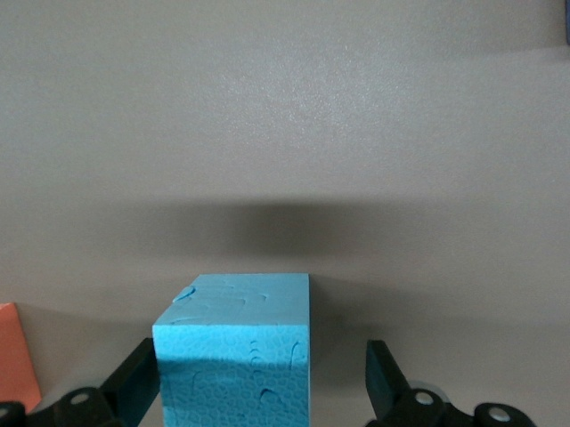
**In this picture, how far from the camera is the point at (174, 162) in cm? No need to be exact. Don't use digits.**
eighteen centimetres

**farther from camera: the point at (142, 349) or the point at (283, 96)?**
the point at (283, 96)

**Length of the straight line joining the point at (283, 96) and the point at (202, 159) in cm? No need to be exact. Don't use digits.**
five centimetres

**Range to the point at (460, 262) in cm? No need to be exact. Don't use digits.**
eighteen centimetres

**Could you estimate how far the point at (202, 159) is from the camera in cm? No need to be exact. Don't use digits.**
eighteen centimetres

